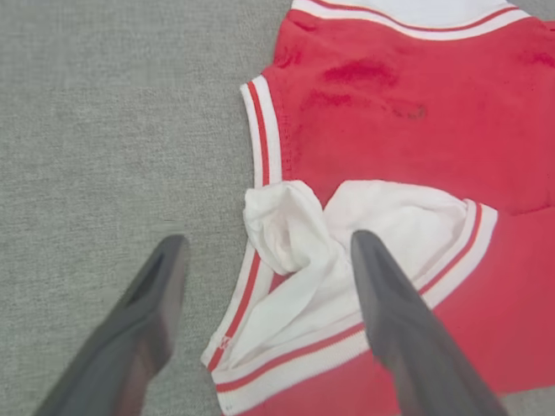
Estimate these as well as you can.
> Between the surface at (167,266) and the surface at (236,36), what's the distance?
8.0 inches
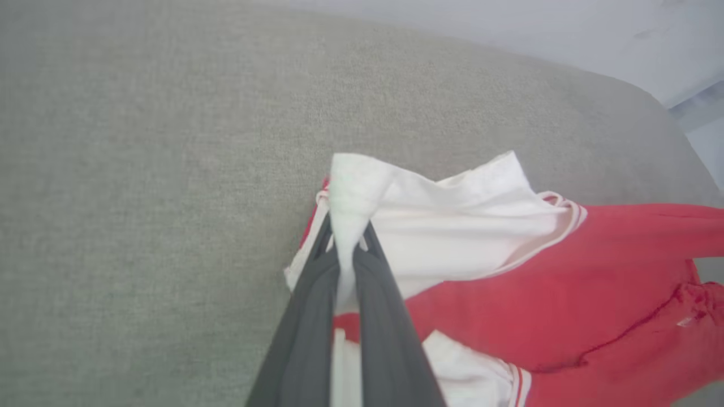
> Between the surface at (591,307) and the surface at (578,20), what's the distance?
23.5 inches
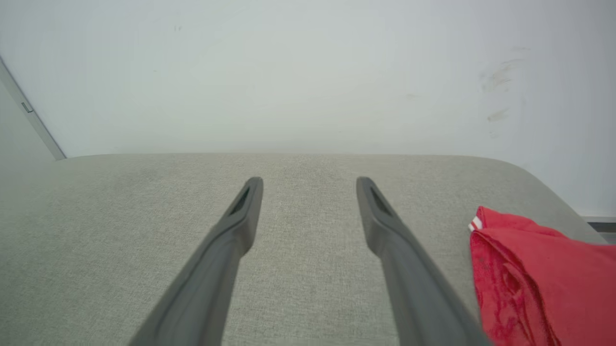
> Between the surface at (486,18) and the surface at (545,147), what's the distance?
14.2 inches
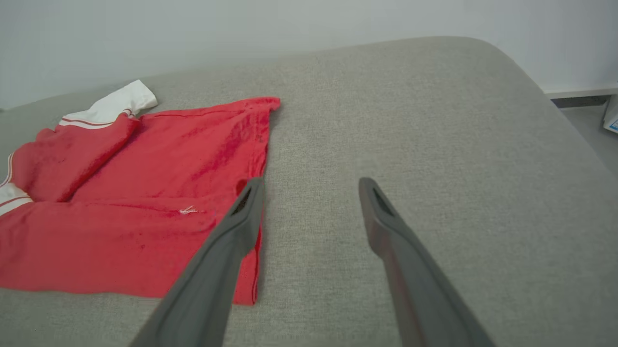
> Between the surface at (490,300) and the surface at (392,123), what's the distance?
7.1 inches
